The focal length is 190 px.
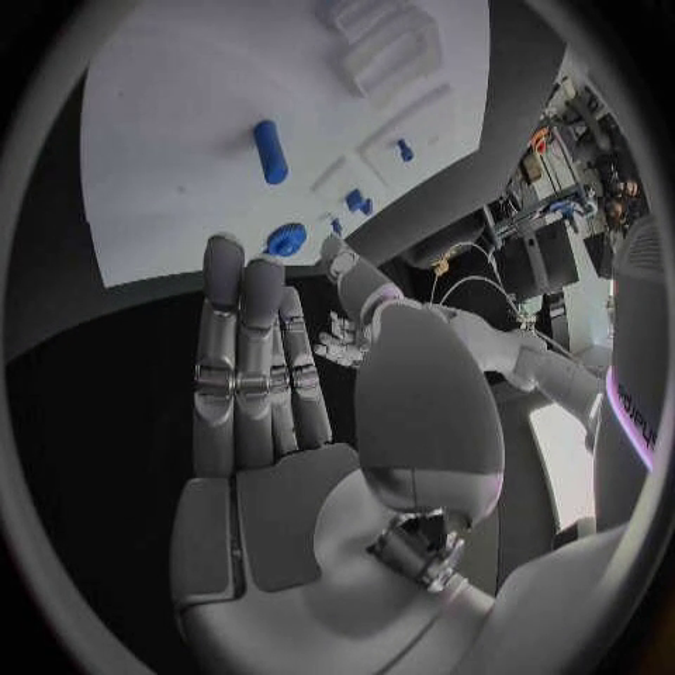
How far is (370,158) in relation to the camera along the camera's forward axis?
180 mm

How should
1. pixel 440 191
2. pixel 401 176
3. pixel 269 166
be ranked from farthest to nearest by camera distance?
pixel 440 191 → pixel 401 176 → pixel 269 166

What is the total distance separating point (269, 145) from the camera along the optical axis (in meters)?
0.092

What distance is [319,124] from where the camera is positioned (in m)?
0.122

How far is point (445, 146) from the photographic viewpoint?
0.597 feet

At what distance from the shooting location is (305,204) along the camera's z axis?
221mm

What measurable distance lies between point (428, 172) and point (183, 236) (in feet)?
1.130

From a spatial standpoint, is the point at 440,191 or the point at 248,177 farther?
the point at 440,191

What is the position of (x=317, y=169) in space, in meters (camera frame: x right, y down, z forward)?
(-0.016, -0.143, 0.172)

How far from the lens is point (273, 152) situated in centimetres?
9.2

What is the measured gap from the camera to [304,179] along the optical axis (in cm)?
17.9

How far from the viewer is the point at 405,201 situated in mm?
328

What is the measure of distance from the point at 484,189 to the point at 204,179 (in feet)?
1.954

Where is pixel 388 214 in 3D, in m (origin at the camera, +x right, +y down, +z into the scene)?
(0.121, -0.209, 0.361)

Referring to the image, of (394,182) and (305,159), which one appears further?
(394,182)

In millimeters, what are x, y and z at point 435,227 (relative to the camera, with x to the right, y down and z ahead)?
(354, -303, 554)

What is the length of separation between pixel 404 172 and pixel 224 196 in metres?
0.235

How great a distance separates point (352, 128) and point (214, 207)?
14.6 cm

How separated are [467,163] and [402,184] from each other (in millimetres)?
146

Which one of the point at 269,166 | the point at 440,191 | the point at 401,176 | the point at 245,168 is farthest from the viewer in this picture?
the point at 440,191

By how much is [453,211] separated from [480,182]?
15.4cm

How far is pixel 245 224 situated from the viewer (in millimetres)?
200

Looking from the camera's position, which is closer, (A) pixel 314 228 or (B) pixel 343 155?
(B) pixel 343 155
